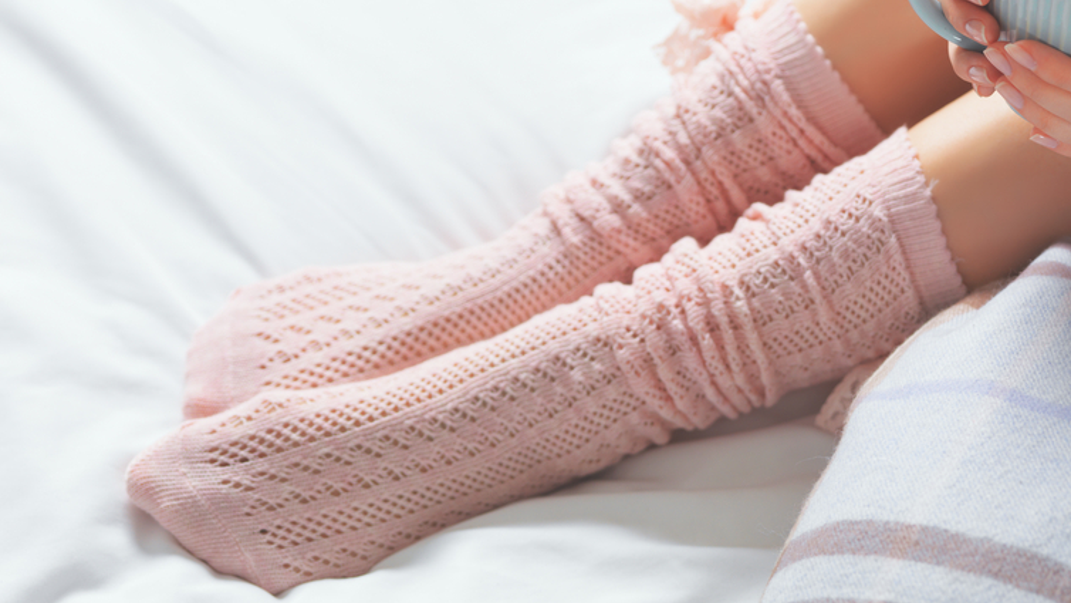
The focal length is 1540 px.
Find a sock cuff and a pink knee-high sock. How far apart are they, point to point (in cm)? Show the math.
Sock cuff: at (915, 221), depth ≈ 72.0 cm
Pink knee-high sock: at (560, 387), depth ≈ 73.3 cm
Difference in the image plane ≈ 18.6 cm
Depth difference = 73.3 − 72.0 = 1.3 cm
Distance = √(difference in the image plane² + depth difference²) = √(18.6² + 1.3²) = 18.6 cm
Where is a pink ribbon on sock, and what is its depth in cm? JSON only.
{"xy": [700, 22], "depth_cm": 84.7}
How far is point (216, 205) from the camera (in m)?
0.820
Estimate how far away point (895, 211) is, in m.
0.721
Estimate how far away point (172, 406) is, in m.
0.765
